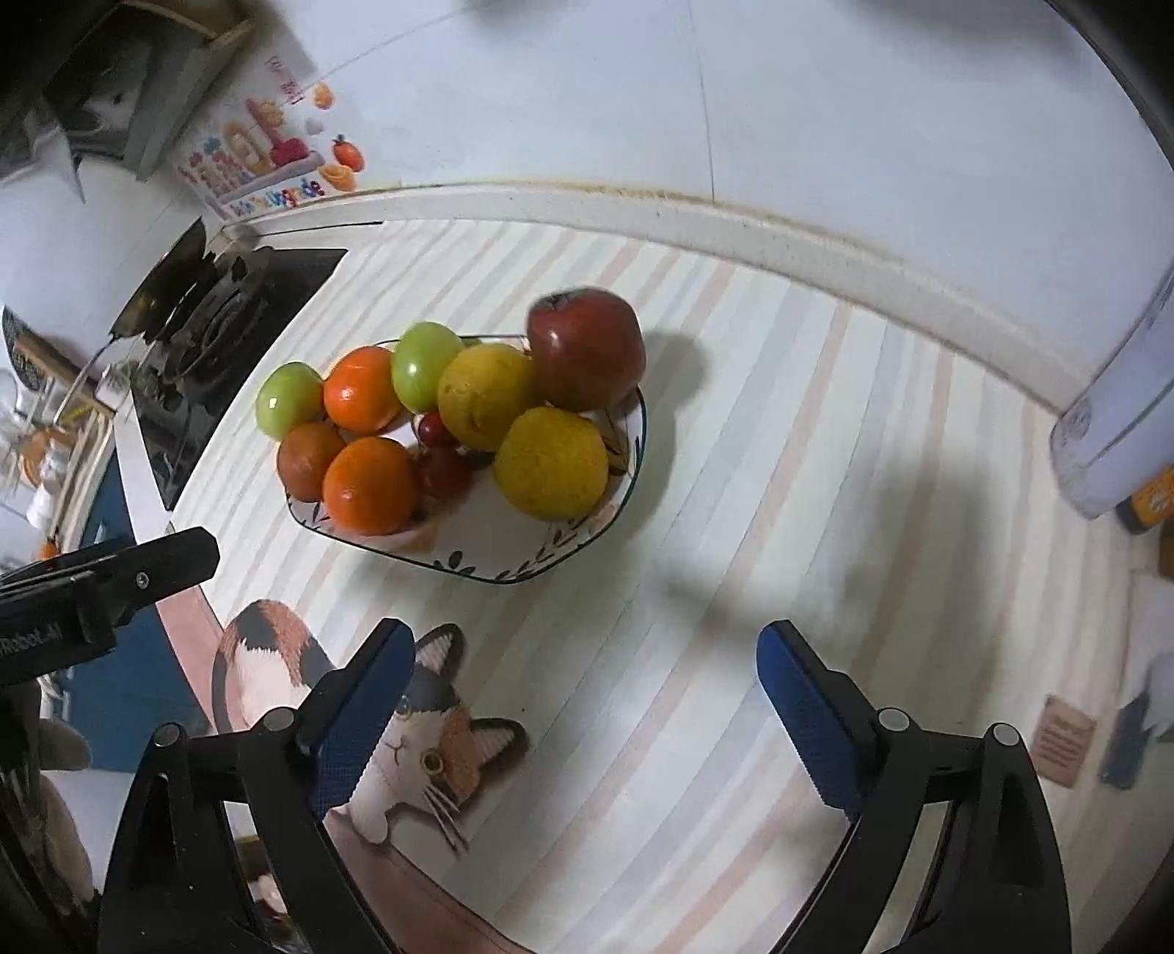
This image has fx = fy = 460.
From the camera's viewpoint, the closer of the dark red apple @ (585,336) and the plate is the dark red apple.
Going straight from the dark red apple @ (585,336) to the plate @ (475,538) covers 130 millimetres.
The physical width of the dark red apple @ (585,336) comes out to 54 millimetres.
